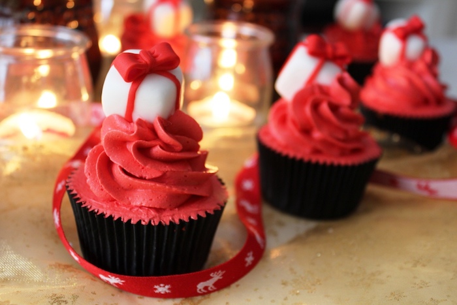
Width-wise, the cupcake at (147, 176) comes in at 6.4cm.
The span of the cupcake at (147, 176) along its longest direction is 9.7cm.
